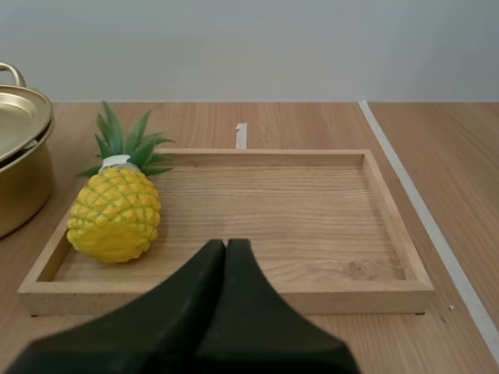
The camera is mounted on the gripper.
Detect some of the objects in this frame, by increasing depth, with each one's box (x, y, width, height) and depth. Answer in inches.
yellow toy pineapple: [67, 102, 106, 160], 8.7 in
wooden tray: [18, 149, 415, 166], 11.2 in

